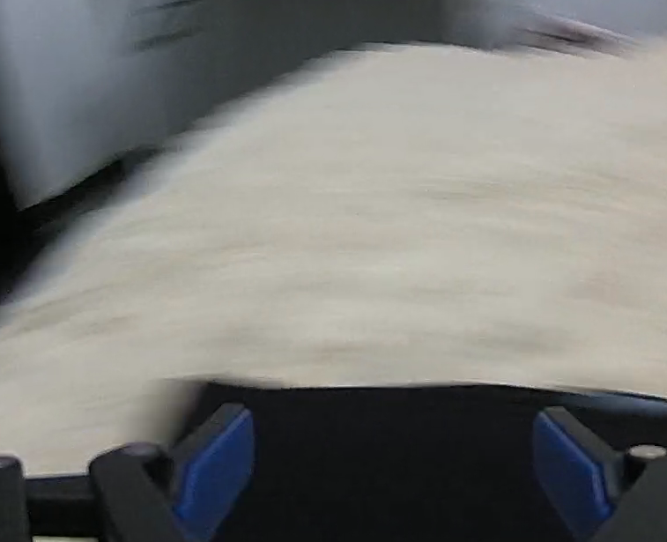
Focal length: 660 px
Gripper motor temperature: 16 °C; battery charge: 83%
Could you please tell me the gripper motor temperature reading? 16 °C
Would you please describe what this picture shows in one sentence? A motion-blurred view of a pale beige, soft-looking surface, with a black area at the bottom between two gripper fingers with blue pads.
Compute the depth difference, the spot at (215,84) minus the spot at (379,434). I'd say 170.0 cm.
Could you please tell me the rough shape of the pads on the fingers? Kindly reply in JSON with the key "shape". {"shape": "rectangular"}
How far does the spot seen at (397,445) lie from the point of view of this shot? Close to 32.2 cm.
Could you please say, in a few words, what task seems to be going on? Unclear; perhaps handling something black
